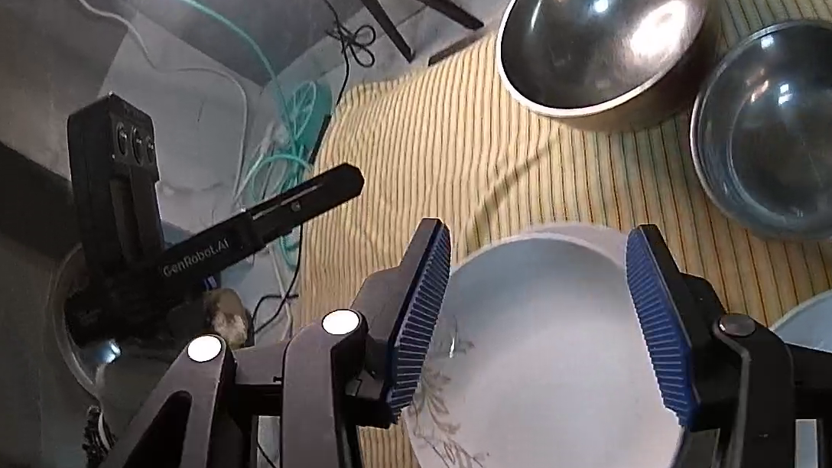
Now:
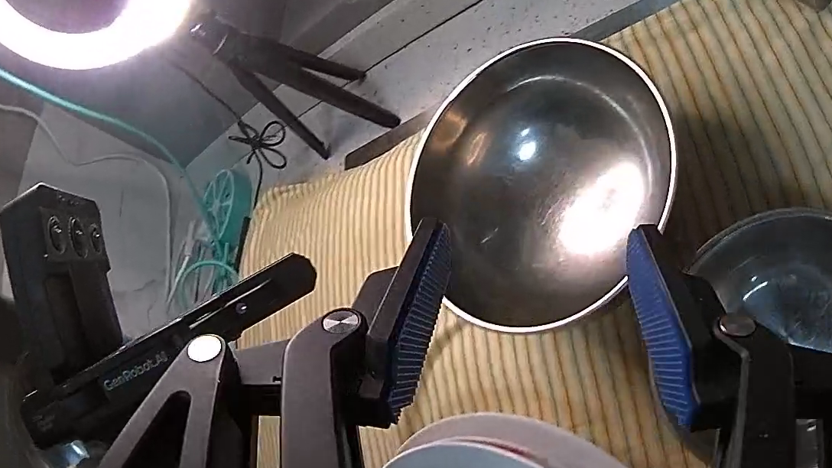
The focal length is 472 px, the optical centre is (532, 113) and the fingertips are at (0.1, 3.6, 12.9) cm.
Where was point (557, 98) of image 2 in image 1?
out of view
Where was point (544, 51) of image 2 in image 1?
out of view
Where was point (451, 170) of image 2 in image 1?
[536, 19]
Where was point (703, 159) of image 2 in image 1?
[736, 21]
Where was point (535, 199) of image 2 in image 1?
[601, 39]
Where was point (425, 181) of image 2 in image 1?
[513, 30]
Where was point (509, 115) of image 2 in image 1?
out of view
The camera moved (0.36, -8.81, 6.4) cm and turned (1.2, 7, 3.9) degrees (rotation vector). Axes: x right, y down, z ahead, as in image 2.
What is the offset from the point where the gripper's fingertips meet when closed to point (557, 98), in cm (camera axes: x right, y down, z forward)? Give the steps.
Match in image 1: out of view, so can't triangulate
Depth ≈ 24.9 cm
Right of the camera = (x − centre x) × depth ÷ focal length = (557 − 532) × 24.9 ÷ 472 = 1.3 cm
Down from the camera = (y − centre y) × depth ÷ focal length = (98 − 113) × 24.9 ÷ 472 = -0.8 cm
Offset = (right, down, depth) − fingertips = (1.3, -0.8, 24.9) − (0.1, 3.6, 12.9) = (1.2, -4.4, 12.0) cm
Between the fingers? no
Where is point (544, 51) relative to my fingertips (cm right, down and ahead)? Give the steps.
Match in image 1: out of view, so can't triangulate
Depth ≈ 24.1 cm
Right of the camera = (x − centre x) × depth ÷ focal length = (544 − 532) × 24.1 ÷ 472 = 0.6 cm
Down from the camera = (y − centre y) × depth ÷ focal length = (51 − 113) × 24.1 ÷ 472 = -3.2 cm
Offset = (right, down, depth) − fingertips = (0.6, -3.2, 24.1) − (0.1, 3.6, 12.9) = (0.5, -6.8, 11.2) cm
Between the fingers? no
